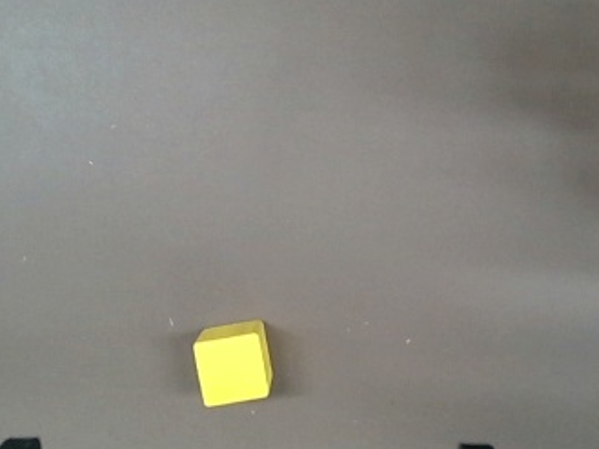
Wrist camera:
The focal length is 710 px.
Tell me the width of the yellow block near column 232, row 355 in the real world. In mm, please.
Something like 54 mm.

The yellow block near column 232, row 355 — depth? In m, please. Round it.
Roughly 0.52 m.

